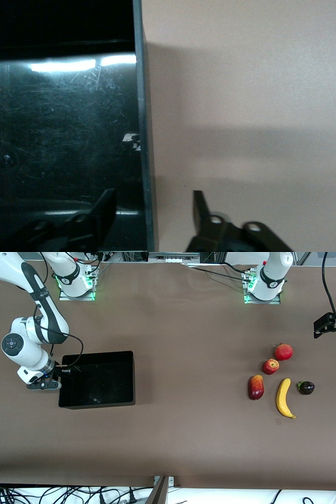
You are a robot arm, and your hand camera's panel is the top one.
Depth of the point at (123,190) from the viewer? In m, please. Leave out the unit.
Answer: 0.212
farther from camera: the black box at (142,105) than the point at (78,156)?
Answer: No
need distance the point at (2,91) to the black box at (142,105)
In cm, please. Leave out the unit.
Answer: 18.4
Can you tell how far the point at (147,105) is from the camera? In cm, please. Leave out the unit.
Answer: 11.3
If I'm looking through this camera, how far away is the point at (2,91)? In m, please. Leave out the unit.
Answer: 0.203
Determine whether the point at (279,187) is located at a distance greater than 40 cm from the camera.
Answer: No
